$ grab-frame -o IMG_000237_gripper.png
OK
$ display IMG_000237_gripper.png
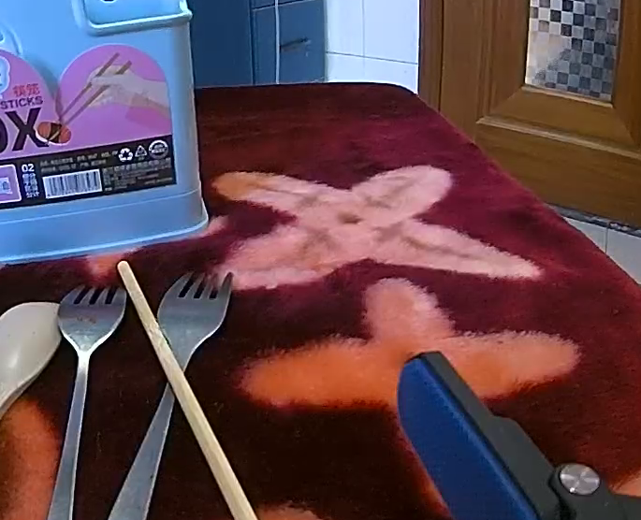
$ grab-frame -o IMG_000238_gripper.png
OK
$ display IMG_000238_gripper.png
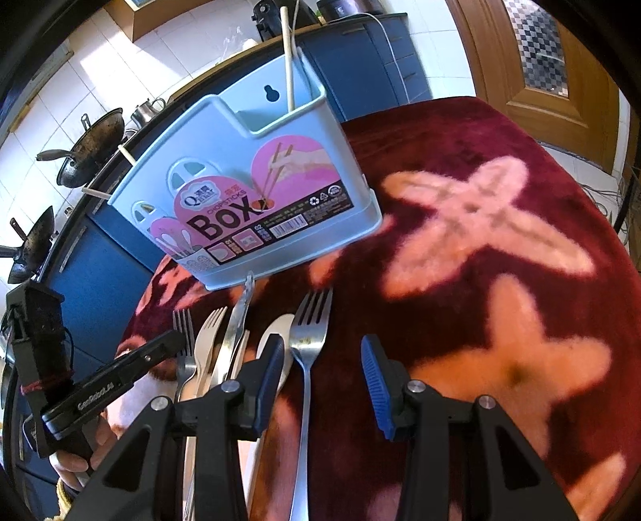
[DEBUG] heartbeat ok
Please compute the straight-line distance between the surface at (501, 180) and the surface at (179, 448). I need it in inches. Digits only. 9.8
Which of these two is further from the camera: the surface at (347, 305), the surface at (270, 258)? surface at (270, 258)
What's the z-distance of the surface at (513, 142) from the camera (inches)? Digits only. 6.3
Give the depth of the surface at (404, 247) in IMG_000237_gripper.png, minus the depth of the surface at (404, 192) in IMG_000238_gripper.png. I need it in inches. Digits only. 2.9
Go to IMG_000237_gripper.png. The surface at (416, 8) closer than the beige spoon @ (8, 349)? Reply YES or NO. NO
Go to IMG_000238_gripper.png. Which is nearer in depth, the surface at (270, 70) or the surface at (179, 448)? surface at (179, 448)
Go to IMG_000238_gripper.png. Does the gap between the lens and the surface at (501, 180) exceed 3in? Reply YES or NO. YES
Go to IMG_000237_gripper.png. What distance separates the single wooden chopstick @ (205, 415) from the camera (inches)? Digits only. 6.2
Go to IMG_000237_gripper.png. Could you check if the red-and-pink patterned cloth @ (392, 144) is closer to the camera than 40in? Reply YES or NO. YES
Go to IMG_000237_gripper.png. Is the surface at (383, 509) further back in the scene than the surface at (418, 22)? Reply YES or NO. NO
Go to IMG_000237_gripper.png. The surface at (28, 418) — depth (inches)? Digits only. 5.9
